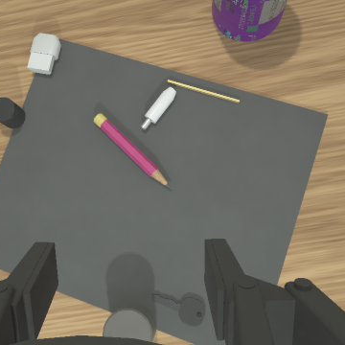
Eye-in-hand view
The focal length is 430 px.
Operator: Looking at this wrist-camera photo, should the end effector go up or down to be pointed right at the cylinder at (131,323)?
Robot: Down
Operator: What is the separation between the fingertips and the plug at (159,107) (cm)?
Robot: 25.8 centimeters
Operator: Along the tool's pointing axis, how far past the tip is the pencil at (129,149) (cm)?
Robot: 24.5 centimeters
Operator: Quick one: in the hand's frame, is the cap at (8,112) up or down from the tool line, and how far (cm)?
Robot: Up: 1.6 centimeters
Operator: Sighting down the gripper, is the driver bit at (203,91) within 3.2 centimeters of that line? (yes/no)
Robot: No
Operator: Along the approach vector, what's the offset from the TCP to the driver bit at (203,91) (cm)?
Robot: 26.9 centimeters
